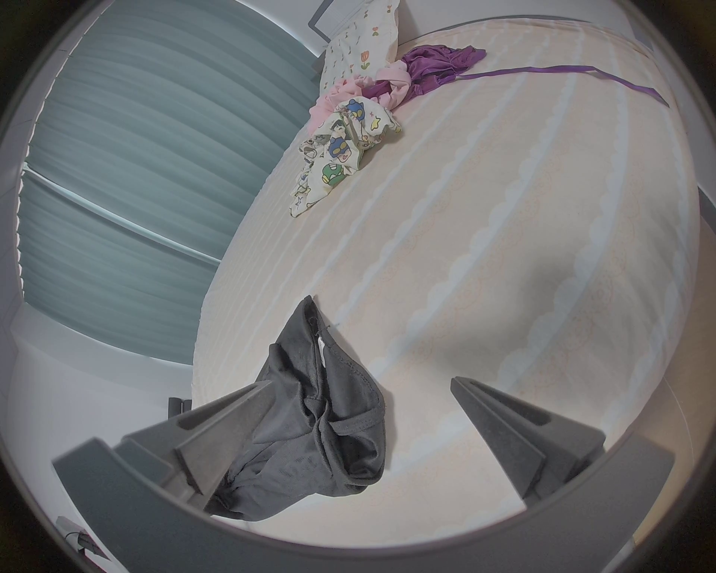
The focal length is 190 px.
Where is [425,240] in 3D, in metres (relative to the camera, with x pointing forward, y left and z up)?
(0.174, -0.064, 0.044)

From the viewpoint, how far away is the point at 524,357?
0.310 ft

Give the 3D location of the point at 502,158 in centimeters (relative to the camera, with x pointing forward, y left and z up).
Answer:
(13.9, -14.1, 12.5)

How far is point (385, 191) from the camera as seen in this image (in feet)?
0.768

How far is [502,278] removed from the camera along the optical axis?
11.9 cm

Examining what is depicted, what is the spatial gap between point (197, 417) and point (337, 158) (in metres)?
0.368

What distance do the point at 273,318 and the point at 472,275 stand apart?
31.2cm

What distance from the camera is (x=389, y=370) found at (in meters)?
0.157

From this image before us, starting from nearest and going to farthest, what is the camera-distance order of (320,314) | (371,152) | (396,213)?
(396,213)
(320,314)
(371,152)

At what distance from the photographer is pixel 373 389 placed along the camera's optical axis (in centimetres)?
15.6

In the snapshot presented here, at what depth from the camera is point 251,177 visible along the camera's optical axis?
1220 mm

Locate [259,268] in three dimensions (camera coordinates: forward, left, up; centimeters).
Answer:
(46.8, 25.4, 4.8)

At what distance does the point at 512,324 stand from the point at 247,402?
156 millimetres

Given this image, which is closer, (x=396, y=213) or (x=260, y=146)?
(x=396, y=213)

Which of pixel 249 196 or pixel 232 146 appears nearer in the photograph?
pixel 232 146

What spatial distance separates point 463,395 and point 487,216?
140 mm

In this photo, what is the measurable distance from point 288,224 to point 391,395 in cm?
41.1

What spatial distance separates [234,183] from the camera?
3.884 ft

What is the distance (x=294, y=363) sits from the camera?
224 millimetres

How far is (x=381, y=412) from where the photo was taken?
0.139m

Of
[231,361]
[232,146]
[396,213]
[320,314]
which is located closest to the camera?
[396,213]

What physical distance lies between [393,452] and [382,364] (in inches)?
2.99

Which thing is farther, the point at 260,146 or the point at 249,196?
the point at 249,196
